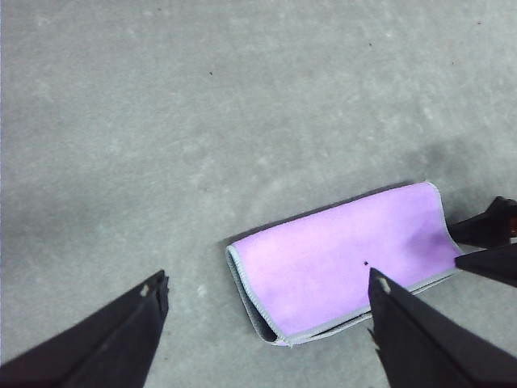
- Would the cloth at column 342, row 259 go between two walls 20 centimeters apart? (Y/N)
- Y.
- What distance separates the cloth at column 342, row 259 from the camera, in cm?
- The cloth at column 342, row 259 sits about 36.7 centimeters away.
